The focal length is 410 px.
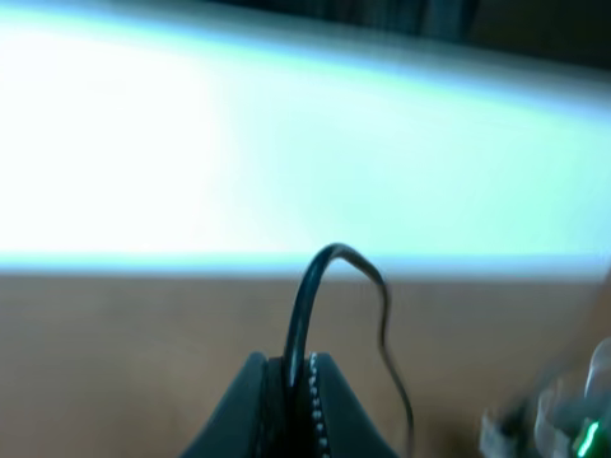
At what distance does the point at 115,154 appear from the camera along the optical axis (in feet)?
1.842

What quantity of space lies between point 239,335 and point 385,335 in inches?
9.17

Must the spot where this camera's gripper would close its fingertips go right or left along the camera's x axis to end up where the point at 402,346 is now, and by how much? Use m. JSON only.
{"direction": "right", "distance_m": 0.156}

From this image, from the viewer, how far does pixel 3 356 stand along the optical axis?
48.0 cm

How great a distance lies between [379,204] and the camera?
0.721 metres

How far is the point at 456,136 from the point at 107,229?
579mm

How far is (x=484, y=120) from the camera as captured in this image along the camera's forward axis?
701 millimetres

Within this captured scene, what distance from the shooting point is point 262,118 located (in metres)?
0.595

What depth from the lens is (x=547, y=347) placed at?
28.61 inches

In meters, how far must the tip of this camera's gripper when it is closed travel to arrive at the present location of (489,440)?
0.384

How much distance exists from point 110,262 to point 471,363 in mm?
590

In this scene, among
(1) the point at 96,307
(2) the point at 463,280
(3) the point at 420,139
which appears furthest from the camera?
(2) the point at 463,280

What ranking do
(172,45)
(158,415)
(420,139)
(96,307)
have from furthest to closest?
(420,139), (96,307), (172,45), (158,415)

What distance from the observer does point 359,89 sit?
0.614 m

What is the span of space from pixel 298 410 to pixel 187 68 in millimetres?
537

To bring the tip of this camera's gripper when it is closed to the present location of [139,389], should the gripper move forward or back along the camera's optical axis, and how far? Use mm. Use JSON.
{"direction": "forward", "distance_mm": 389}

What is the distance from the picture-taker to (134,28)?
1.629ft

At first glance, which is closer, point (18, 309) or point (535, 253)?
point (18, 309)

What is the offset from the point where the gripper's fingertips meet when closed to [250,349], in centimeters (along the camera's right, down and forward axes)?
(-7.4, 13.5, 48.3)

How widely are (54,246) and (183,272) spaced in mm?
197

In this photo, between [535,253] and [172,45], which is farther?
[535,253]

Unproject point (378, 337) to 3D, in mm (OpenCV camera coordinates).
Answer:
(115, 171, 655)

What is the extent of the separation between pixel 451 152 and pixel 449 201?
0.097m

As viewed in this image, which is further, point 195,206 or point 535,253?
point 535,253

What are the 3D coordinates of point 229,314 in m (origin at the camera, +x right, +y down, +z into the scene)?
(-0.116, 0.131, 0.627)

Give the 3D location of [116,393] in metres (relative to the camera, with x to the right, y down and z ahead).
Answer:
(-0.222, 0.193, 0.474)

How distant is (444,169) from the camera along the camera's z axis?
2.383ft
